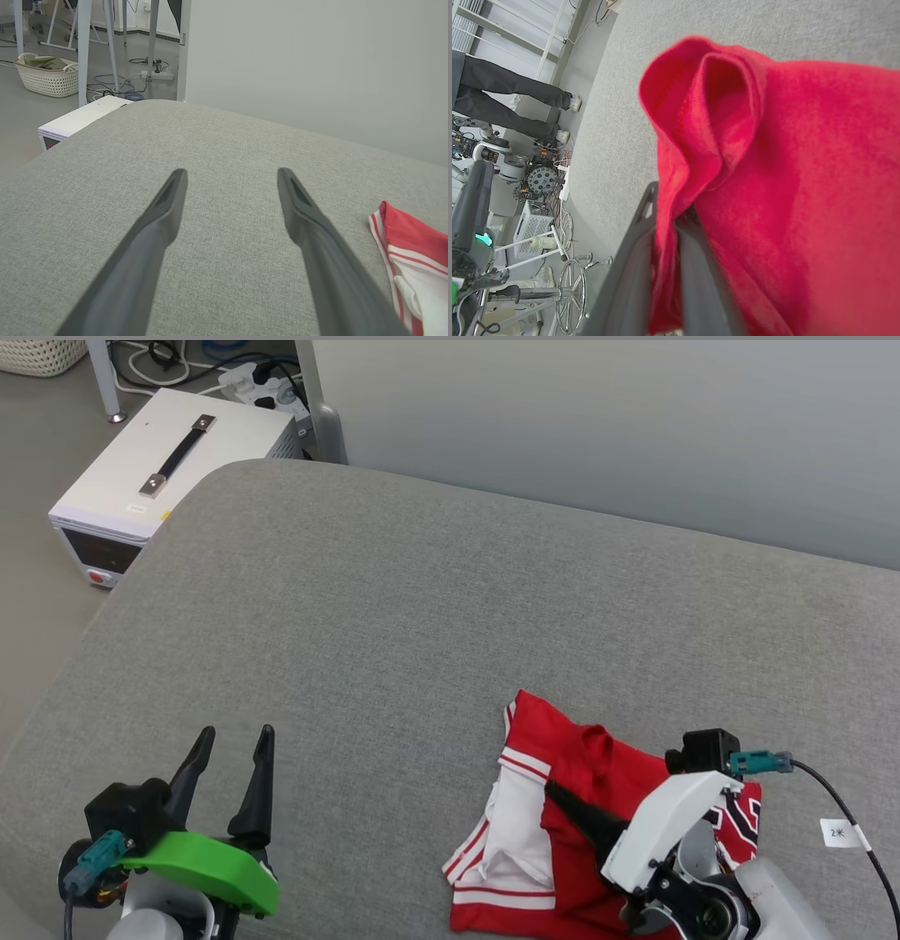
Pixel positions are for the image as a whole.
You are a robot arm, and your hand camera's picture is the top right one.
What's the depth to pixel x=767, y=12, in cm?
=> Looks like 17 cm.
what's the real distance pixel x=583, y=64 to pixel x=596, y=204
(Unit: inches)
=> Around 88 in, point to point.
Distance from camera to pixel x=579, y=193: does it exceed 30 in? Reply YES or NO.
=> NO
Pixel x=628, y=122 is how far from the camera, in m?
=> The depth is 0.30 m.
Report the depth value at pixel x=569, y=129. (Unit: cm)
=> 180 cm from the camera.
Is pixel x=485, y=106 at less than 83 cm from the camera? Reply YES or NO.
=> NO
